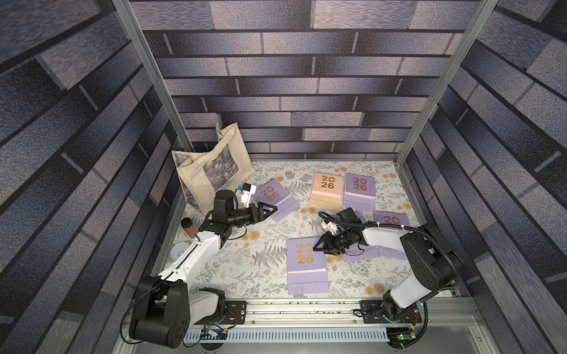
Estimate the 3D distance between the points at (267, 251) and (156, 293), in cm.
50.1
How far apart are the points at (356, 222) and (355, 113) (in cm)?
56.7
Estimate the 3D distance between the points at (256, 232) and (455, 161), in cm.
87.6
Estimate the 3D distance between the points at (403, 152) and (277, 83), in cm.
79.6
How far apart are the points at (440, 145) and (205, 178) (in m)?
1.042
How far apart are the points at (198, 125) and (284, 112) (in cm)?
44.5
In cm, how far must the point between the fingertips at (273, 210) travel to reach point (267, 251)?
21.2
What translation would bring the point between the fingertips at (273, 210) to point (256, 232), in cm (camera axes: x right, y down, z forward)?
-8.7, 12.1, 15.6
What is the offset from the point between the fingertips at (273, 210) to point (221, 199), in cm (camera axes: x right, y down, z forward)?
-14.6, -5.7, -15.8
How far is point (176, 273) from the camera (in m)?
0.454
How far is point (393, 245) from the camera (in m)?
0.578
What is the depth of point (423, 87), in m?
0.948
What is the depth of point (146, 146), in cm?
85.0
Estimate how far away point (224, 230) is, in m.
0.630
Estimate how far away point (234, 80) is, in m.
0.922
